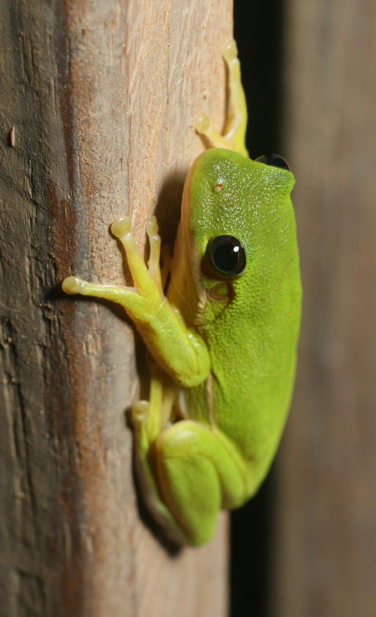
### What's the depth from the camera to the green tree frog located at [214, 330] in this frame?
Judging by eye, the green tree frog located at [214, 330] is 10.7 centimeters from the camera.

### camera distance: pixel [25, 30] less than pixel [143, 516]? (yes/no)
yes

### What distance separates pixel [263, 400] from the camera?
The estimated depth of pixel [263, 400] from the camera is 11.1 centimeters.

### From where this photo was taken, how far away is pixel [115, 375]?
Pixel [115, 375] has a depth from the camera of 9.5 centimeters.

